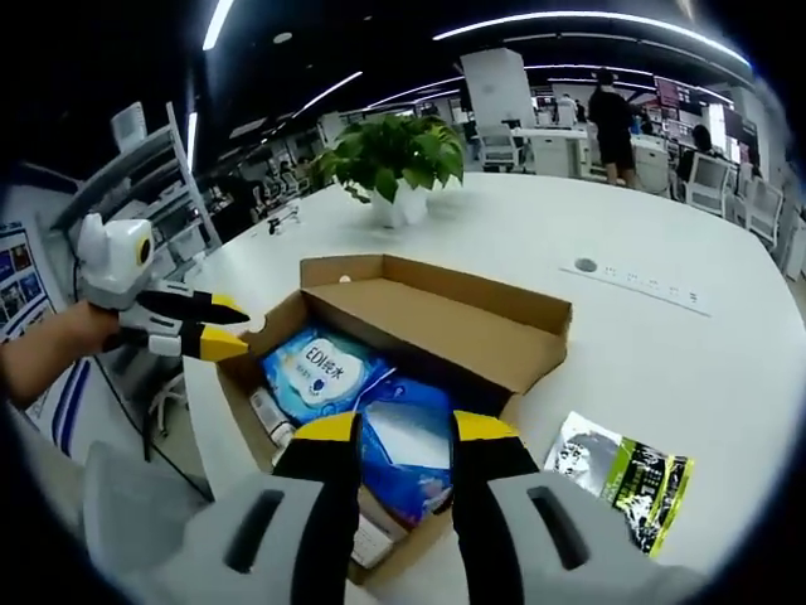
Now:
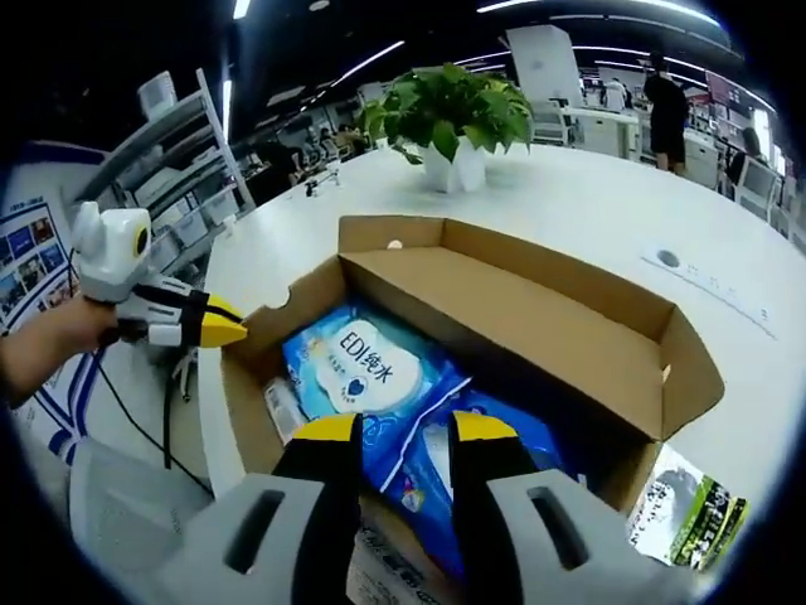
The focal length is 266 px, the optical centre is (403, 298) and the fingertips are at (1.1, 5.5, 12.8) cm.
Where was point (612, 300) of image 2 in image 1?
[518, 307]
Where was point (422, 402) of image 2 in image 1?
[361, 387]
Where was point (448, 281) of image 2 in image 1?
[382, 305]
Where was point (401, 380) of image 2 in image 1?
[349, 375]
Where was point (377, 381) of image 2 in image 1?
[333, 378]
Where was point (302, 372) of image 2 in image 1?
[279, 380]
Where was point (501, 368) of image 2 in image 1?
[422, 362]
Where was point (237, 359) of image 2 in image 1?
[227, 375]
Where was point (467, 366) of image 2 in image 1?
[395, 361]
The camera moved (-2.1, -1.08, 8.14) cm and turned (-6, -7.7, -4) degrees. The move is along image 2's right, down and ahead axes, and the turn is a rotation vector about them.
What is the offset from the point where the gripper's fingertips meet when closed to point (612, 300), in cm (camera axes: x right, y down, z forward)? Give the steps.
Match in image 1: (518, 307)
Lens distortion: too large to triangulate
Depth by eye ≈ 19.0 cm
Right of the camera ≈ 19.4 cm
Down from the camera ≈ 0.2 cm
From the fingertips = (right, down, depth) - fingertips = (19.4, 0.2, 19.0) - (1.1, 5.5, 12.8) = (18.3, -5.3, 6.2) cm
Is that point where the fingertips would close? no
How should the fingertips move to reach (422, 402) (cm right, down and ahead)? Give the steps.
Match in image 1: (361, 387)
Lens distortion: small
Without the rotation = (361, 387) rotated by (6, 7.7, 4) degrees = (393, 354)
Shift in y = 354 - 402 = -48 px
Pixels from centre = 354 - 298 = 56 px
Depth = (focal length · move down - pixels from centre · move ahead) / shift = (266 · (-1.08) - 56 · 8.14) / (-48) = (-287.28 - 455.84) / (-48) = -743.12 / (-48) = 15.5 cm
Right of the camera ≈ 1.2 cm
Down from the camera ≈ 6.5 cm
From the fingertips = (right, down, depth) - fingertips = (1.2, 6.5, 15.5) - (1.1, 5.5, 12.8) = (0.1, 1.0, 2.7) cm
Is that point where the fingertips would close? no
